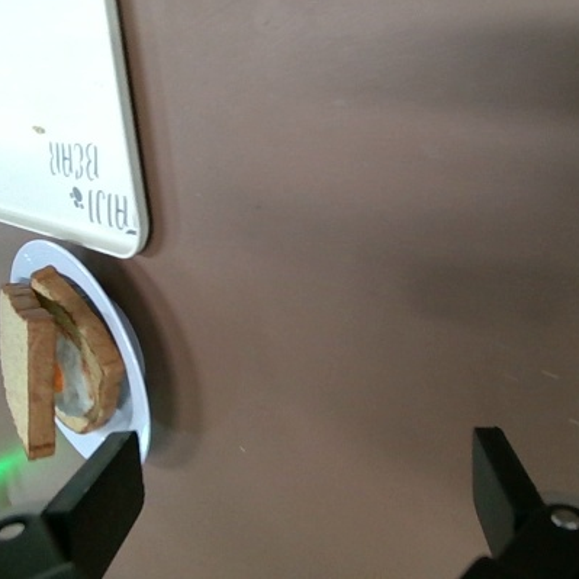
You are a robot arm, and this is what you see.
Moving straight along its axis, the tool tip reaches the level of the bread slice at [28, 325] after 24.9 centimeters.
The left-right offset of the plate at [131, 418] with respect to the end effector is 17.0 centimeters left.
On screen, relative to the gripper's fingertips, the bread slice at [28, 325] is higher.
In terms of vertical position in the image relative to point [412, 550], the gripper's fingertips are further up.
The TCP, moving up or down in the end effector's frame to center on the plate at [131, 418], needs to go 13.5 centimeters down.
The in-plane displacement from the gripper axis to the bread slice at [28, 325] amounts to 22.3 centimeters left and 3.8 centimeters down.
